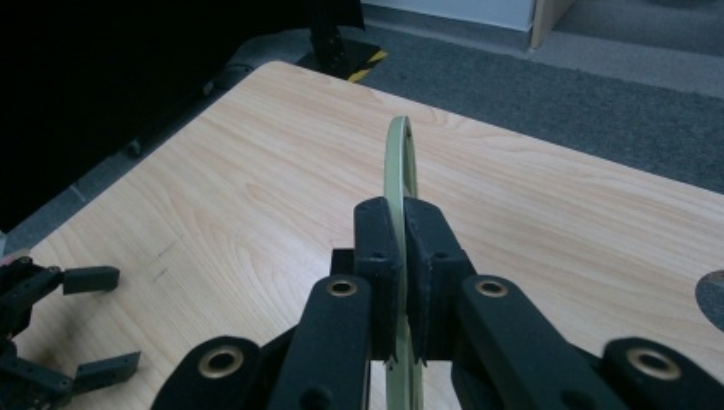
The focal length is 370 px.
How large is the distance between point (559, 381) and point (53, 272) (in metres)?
0.388

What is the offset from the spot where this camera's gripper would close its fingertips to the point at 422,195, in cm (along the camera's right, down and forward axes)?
(4.6, -1.5, 22.0)

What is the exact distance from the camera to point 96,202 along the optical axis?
426mm

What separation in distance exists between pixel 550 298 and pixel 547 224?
61 mm

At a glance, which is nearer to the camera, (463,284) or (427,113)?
(463,284)

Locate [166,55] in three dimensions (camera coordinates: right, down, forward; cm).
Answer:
(-67.5, -51.6, 127.7)

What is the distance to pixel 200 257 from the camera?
1.133 feet

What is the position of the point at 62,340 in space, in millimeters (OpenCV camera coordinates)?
(-262, 119, 323)

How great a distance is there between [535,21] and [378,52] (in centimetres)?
60.5

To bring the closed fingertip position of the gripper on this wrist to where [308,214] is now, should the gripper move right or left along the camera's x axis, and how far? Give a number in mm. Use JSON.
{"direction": "left", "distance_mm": 59}

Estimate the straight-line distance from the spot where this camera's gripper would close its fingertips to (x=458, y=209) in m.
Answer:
0.217

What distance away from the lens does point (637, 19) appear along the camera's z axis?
1.328 meters

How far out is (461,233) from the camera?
0.301 meters

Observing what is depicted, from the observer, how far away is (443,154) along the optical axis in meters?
0.357

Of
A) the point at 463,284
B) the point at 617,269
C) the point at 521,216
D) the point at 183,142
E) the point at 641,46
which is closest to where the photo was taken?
the point at 463,284

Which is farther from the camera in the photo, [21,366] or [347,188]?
[347,188]

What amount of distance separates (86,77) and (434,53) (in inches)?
47.50

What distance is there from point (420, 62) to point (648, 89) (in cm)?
75.6

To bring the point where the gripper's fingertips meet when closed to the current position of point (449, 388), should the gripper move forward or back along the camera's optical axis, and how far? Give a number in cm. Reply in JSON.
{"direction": "forward", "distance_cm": 12.3}

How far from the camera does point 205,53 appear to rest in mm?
1386

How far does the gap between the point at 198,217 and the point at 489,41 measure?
1417 mm

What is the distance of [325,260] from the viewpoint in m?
0.314

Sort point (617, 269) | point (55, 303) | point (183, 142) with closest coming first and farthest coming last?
point (617, 269), point (55, 303), point (183, 142)

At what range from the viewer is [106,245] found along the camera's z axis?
382 millimetres

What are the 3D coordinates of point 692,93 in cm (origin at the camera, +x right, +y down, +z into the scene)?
(96.7, -32.6, 107.8)

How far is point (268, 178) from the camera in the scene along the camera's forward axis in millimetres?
389

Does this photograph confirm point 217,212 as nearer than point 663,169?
Yes
